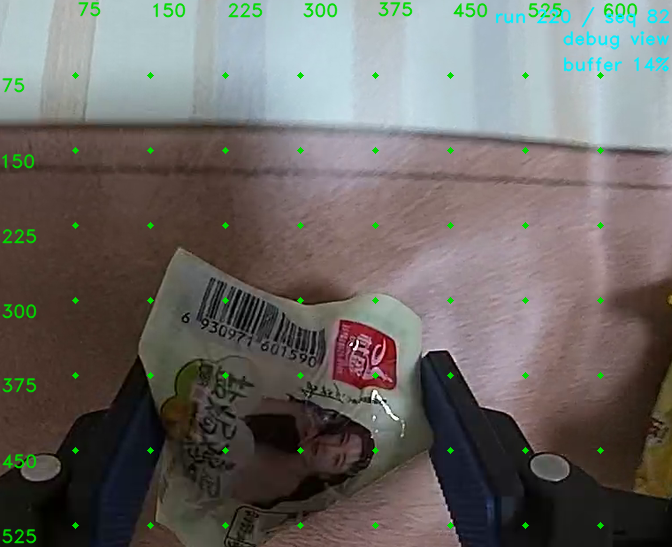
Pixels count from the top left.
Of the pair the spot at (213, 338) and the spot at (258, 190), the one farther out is the spot at (258, 190).
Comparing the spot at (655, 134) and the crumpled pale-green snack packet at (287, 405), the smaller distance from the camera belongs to the crumpled pale-green snack packet at (287, 405).
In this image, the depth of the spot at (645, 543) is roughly 65 mm.
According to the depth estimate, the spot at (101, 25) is 120 mm from the camera.
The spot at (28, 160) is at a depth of 122 mm.
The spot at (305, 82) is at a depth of 131 mm.
